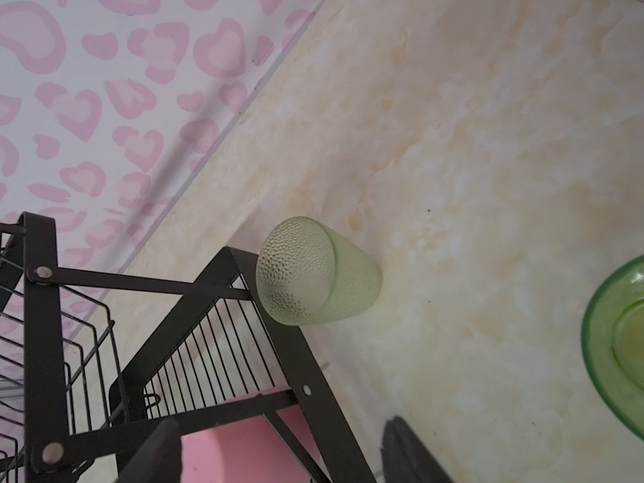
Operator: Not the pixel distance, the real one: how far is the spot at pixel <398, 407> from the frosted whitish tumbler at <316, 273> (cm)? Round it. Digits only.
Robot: 14
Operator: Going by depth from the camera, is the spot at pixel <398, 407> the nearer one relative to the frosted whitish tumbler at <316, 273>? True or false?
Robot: false
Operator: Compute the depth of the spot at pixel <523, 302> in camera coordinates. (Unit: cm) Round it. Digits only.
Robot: 27
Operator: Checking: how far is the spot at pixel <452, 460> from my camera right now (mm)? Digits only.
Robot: 273
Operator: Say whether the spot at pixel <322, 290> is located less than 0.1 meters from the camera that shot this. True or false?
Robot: false
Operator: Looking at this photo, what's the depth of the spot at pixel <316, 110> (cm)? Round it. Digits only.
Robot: 41
